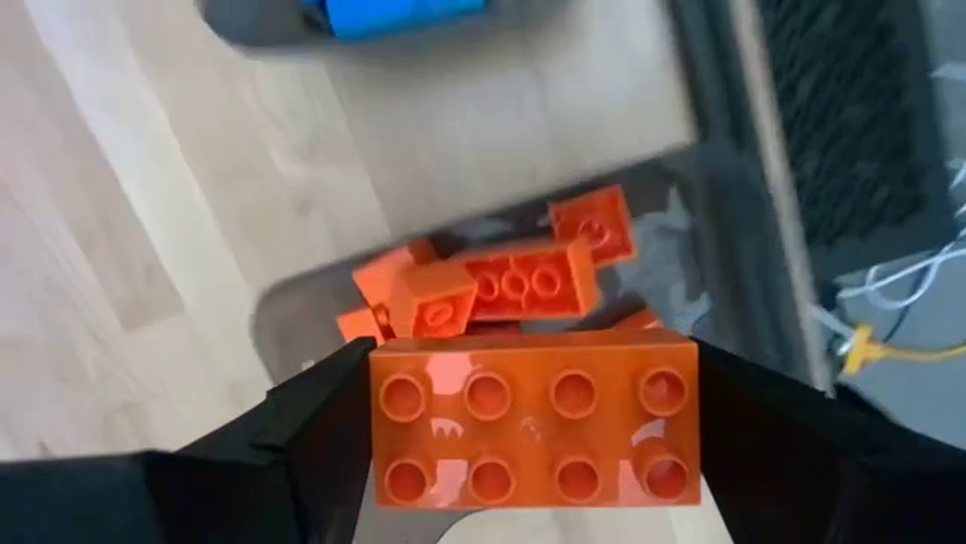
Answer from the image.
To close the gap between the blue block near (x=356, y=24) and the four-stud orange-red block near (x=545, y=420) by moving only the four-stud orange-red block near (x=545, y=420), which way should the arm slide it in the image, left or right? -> left
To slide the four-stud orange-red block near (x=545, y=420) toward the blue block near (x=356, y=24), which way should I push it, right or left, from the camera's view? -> left
